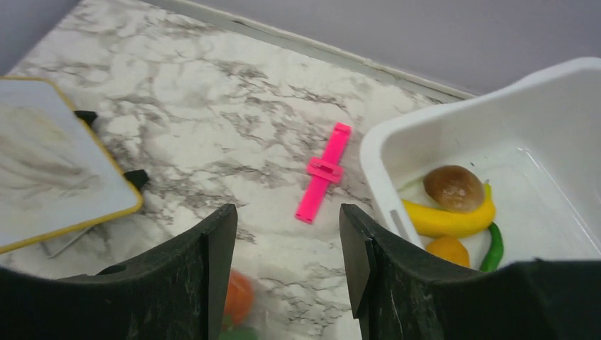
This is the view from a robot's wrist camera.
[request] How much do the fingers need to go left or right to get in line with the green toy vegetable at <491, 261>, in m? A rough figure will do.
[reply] 0.24 m right
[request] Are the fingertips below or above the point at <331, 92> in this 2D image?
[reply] below
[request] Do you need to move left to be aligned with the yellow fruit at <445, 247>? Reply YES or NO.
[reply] NO
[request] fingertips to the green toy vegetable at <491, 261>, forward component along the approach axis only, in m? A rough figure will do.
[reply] around 0.07 m
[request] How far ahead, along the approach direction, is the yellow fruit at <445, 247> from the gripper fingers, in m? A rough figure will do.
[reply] around 0.08 m
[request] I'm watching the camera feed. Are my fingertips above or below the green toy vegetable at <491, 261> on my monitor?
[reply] above
